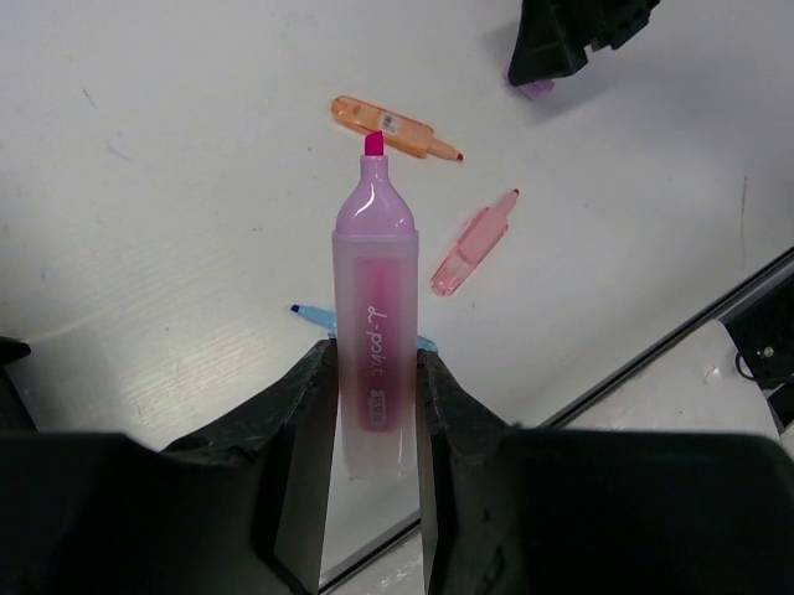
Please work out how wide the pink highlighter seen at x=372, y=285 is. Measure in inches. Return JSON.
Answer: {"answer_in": 0.9}
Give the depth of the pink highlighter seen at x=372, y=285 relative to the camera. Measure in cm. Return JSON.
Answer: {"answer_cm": 13.0}
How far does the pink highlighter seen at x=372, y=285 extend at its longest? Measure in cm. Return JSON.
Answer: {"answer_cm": 10.3}
